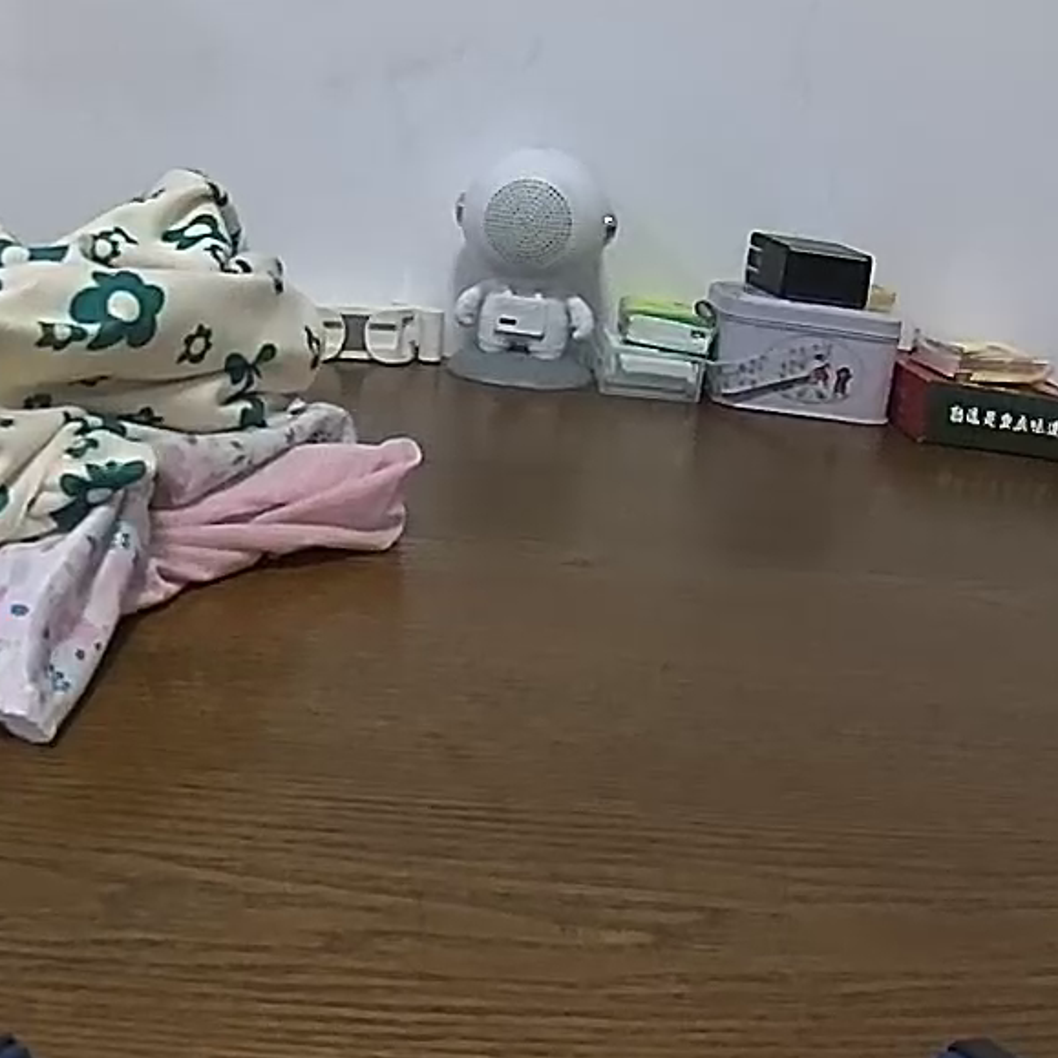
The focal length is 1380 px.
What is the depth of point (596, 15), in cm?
70.9
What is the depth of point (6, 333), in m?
0.367
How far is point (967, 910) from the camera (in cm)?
30.1
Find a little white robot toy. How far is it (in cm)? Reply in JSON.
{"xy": [534, 220], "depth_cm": 69.6}
